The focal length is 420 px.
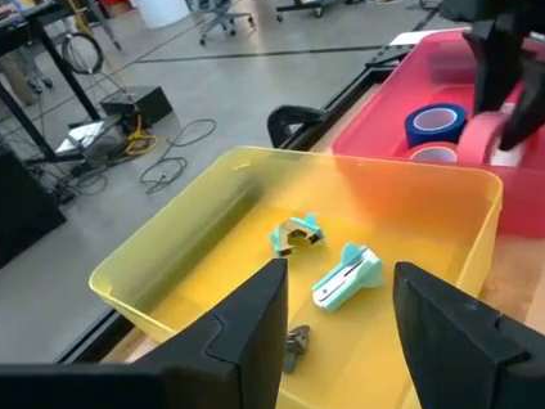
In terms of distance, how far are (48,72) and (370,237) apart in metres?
5.09

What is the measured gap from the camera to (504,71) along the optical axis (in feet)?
1.03

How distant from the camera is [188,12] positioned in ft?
18.30

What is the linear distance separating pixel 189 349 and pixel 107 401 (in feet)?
0.09

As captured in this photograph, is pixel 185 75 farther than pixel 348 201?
Yes

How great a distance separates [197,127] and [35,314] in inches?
66.93

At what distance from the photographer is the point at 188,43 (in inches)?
199.96

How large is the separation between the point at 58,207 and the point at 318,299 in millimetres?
3067

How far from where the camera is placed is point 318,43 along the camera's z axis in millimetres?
3777

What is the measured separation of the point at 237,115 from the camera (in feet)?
10.42

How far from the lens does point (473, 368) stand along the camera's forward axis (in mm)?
63

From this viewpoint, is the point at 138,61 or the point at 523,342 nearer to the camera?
the point at 523,342

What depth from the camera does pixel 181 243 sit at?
15.28 inches

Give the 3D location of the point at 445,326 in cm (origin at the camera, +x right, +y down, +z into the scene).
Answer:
(3.1, 2.2, 7.3)

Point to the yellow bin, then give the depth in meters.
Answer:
(211,215), 0.408 meters

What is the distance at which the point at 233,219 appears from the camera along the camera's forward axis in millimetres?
414

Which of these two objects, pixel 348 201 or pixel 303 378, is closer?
pixel 303 378

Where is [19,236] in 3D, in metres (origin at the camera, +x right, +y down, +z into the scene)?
(-1.555, 0.194, 2.679)
